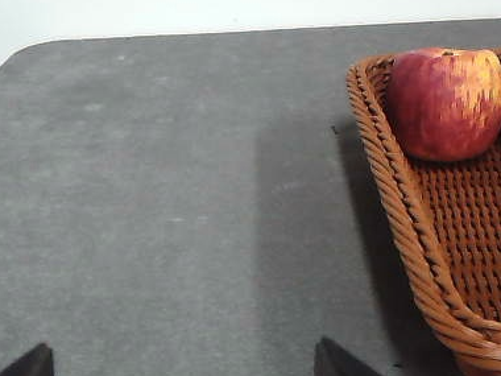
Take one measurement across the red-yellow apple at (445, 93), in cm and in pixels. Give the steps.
Physical span ≈ 6.7 cm
Edge pixels: (445, 49), (445, 160)
Apparent span = 160 - 49 = 111 px
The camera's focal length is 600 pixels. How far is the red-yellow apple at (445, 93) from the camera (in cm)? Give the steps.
Depth = focal length × physical span / apparent span = 600 × 6.7 / 111 = 36.2 cm
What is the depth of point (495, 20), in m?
0.67
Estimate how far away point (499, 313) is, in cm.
27.5
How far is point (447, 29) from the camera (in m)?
0.66
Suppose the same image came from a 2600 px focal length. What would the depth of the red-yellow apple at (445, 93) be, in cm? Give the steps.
Depth = focal length × physical span / apparent span = 2600 × 6.7 / 111 = 156.9 cm
